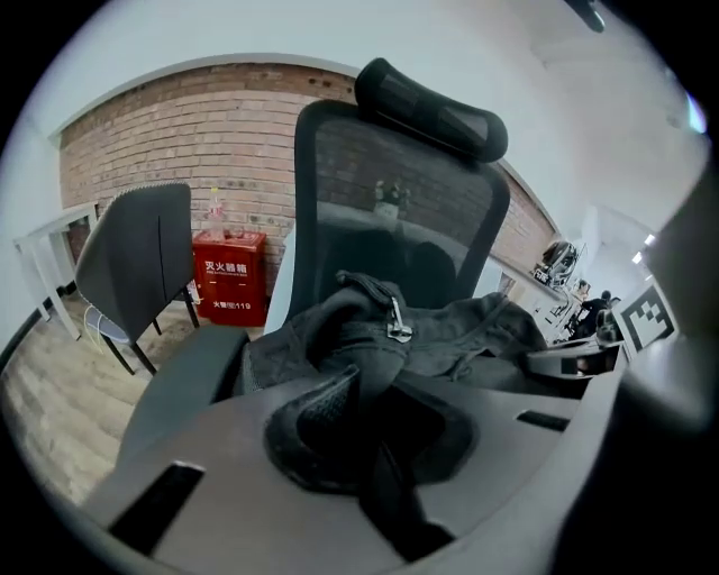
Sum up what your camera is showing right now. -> My camera shows a black office chair holding a dark fabric item with straps, in a room with a brick wall and a red fire extinguisher box behind it.
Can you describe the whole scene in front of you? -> I see an indoor room with a mesh-backed office chair in the middle, and a black fabric bag or garment with straps lying on it. Behind it are a brick wall, a red fire extinguisher box with a bottle on top, and a dark chair beside a white table on the left. On the right, the room continues into a brighter area with more items in the background.
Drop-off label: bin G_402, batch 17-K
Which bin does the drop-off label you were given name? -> The label names bin G_402.
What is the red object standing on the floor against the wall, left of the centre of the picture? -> It is a red fire extinguisher box with white Chinese lettering on its front.
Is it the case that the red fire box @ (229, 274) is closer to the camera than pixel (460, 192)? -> Nope.
